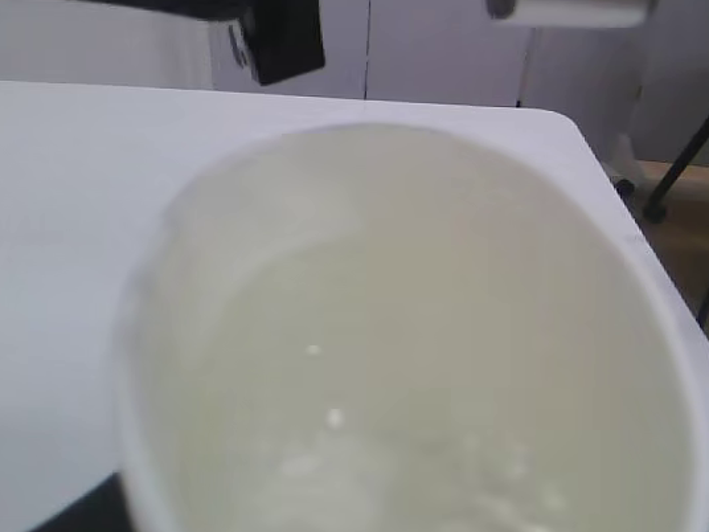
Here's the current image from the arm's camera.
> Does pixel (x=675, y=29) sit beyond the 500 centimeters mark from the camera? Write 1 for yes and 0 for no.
0
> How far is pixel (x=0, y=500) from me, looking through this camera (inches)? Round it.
approx. 10 inches
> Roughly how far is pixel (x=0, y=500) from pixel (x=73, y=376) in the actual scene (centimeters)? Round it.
approx. 6 centimeters
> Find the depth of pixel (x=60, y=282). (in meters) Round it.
approx. 0.35 meters
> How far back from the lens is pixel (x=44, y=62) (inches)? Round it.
approx. 36 inches
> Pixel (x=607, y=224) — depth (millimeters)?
approx. 422 millimeters
